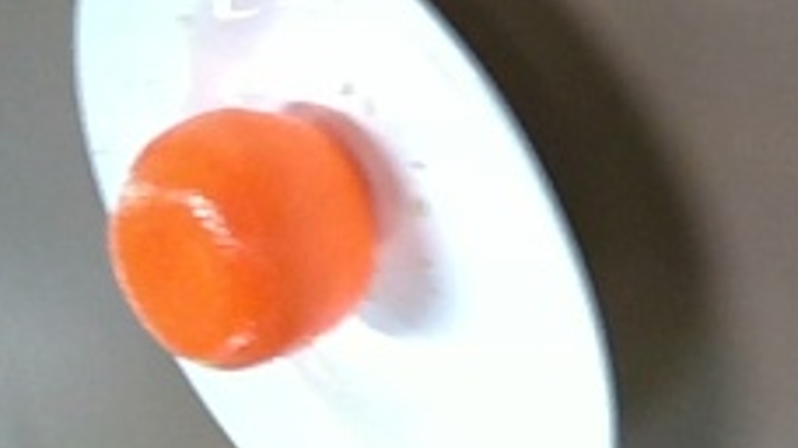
If the camera pans right, will the small round bright orange fruit at (239, 218) drift toward the middle of the frame? No
If you stood beside the camera facing the same way as the lens, which side is the small round bright orange fruit at (239, 218) on, left or right? Left
